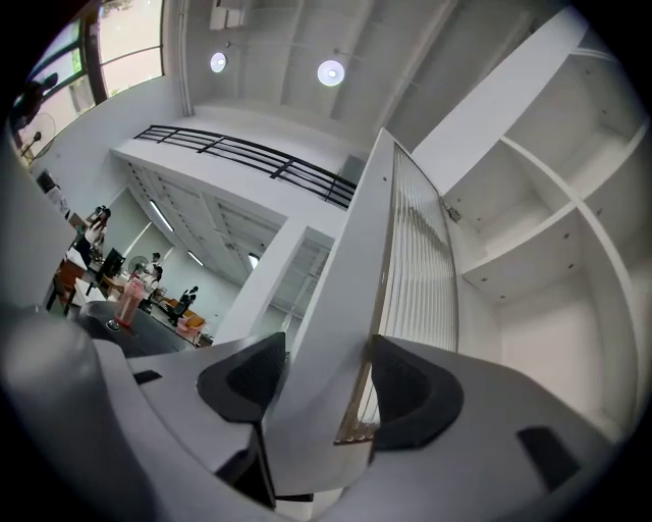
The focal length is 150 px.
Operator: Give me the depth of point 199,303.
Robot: Approximately 5090 millimetres.
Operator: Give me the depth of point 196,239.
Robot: Approximately 3862 millimetres.
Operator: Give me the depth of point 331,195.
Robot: Approximately 2254 millimetres.
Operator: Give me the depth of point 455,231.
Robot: Approximately 348 millimetres.
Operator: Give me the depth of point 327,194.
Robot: Approximately 2235 millimetres.
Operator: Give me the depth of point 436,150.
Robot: Approximately 1065 millimetres.
